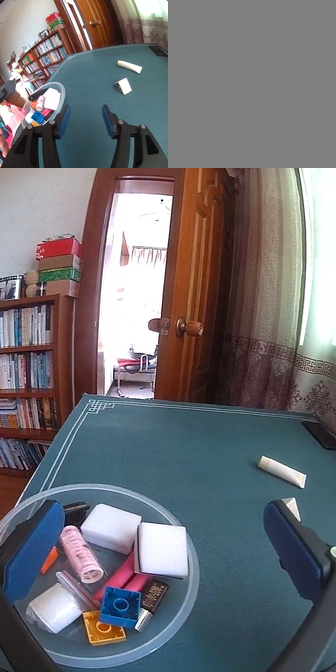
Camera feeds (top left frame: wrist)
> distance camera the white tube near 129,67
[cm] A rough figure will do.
roughly 26 centimeters
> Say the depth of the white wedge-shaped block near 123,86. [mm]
roughly 202 millimeters
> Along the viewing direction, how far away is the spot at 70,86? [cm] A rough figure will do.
roughly 32 centimeters
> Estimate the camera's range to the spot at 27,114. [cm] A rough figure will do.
roughly 22 centimeters
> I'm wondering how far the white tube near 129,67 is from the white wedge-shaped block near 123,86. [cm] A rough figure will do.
roughly 11 centimeters
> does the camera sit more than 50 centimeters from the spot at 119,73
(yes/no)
no
